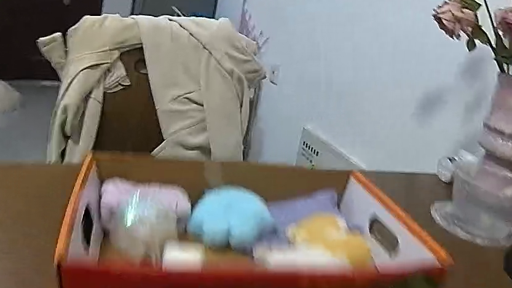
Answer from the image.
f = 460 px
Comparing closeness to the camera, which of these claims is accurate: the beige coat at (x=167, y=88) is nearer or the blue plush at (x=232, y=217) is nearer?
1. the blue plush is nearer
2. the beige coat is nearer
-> 1.
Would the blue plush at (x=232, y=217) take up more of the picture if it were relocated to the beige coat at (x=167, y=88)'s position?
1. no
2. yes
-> 1.
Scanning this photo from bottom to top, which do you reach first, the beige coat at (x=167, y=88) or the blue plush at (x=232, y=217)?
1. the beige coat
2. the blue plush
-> 2.
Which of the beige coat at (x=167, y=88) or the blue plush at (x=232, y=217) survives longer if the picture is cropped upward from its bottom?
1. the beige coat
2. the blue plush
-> 1.
